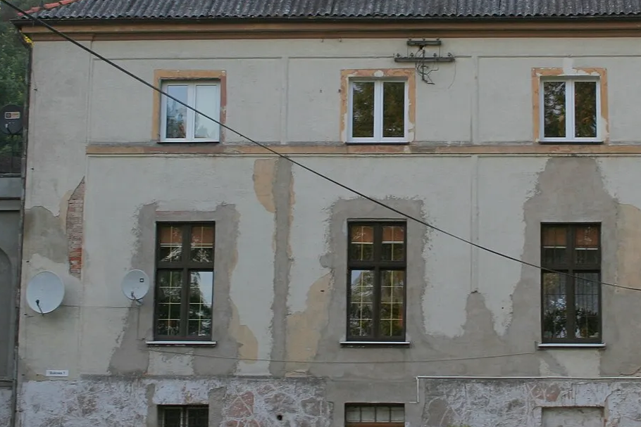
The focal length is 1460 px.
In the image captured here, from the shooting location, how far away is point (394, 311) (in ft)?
86.6

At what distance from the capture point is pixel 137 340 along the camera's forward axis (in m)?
26.6

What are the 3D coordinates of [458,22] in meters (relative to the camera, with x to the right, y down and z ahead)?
(2.54, -3.50, 26.53)

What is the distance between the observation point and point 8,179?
2854 cm

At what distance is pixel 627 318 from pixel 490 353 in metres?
2.51

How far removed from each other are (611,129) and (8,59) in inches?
1170

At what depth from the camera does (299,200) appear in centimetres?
2667

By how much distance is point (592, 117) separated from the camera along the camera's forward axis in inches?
1040

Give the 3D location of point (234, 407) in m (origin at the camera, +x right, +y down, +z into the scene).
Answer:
(-1.54, 3.48, 26.20)

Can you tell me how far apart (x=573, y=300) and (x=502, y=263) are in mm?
1422

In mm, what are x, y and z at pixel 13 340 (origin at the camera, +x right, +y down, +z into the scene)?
(-5762, 2381, 27666)

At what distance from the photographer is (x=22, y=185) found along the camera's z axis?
27.7m

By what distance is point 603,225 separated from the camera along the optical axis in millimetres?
25976

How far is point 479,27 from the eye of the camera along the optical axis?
26533 mm

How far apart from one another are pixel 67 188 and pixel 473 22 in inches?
319

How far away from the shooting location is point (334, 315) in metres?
26.4

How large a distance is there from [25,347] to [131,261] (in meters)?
2.47

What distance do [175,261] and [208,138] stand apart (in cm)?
237
